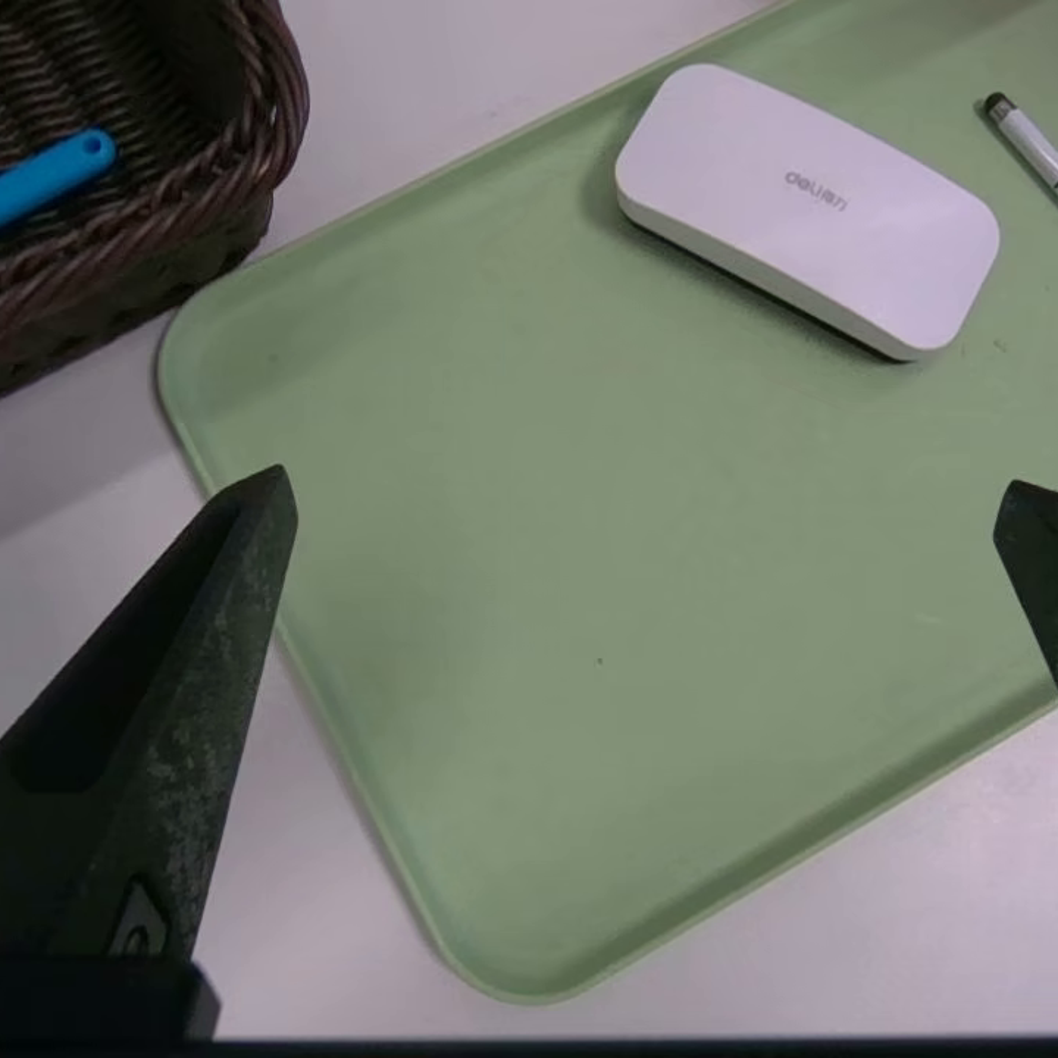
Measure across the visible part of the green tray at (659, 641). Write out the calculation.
Real size ~ 27.1 cm
Edge pixels: (584, 101), (969, 756)
Apparent size = sqrt((969 - 584)**2 + (756 - 101)**2) = 760 px
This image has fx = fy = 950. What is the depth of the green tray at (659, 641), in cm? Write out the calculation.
Depth = focal length * real size / apparent size = 950 * 27.1 / 760 = 33.9 cm
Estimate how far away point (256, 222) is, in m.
0.32
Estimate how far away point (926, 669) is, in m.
0.32
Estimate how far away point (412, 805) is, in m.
0.31
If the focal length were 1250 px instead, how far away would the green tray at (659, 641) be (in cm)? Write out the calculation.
Depth = focal length * real size / apparent size = 1250 * 27.1 / 760 = 44.6 cm
